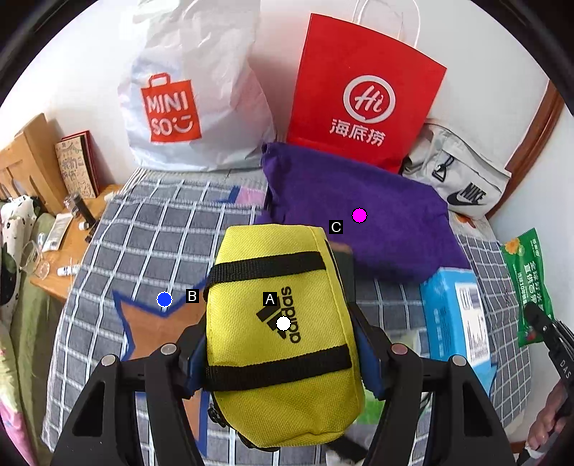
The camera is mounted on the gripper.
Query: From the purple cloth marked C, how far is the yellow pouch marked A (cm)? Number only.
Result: 27.9
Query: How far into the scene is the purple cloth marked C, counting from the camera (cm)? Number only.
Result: 32.7
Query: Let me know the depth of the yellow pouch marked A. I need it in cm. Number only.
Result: 8.9
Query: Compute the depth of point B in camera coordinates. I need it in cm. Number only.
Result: 21.5
